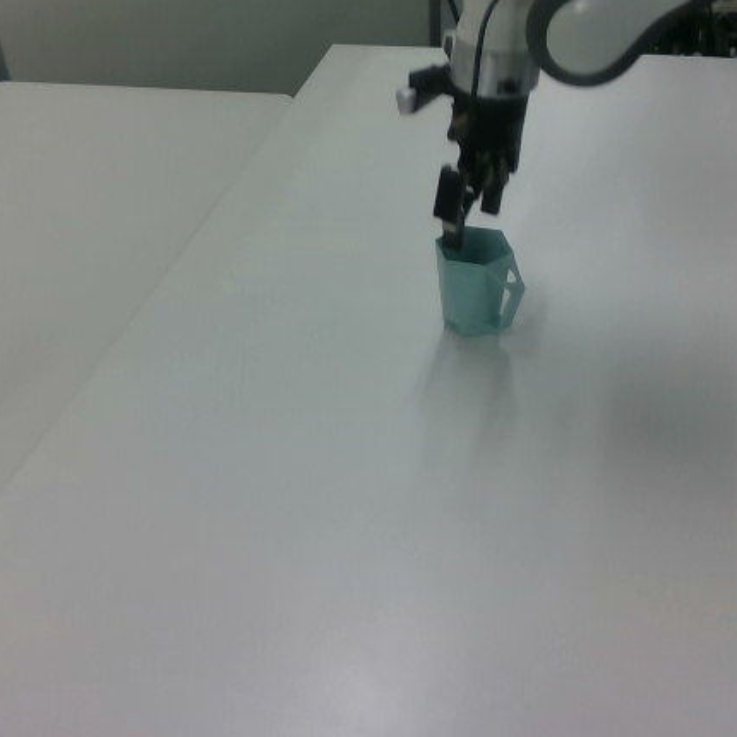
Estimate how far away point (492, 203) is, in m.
1.18
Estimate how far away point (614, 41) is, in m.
0.87
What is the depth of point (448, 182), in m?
1.07
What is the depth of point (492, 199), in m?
1.18
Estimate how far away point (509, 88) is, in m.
1.01
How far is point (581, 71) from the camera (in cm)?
89.5
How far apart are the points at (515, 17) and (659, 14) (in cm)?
15.4
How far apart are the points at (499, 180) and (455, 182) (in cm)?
12.2
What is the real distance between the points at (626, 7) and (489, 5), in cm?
15.1
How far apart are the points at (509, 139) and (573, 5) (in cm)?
20.7
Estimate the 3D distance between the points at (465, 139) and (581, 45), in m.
0.20
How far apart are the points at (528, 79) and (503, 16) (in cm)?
7.4
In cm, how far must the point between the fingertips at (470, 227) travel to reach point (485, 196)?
4.7
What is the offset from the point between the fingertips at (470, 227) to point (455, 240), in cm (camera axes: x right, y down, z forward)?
-2.5, 1.9, -4.4
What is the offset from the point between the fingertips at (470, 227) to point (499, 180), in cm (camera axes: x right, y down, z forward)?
3.3, -5.2, 0.2
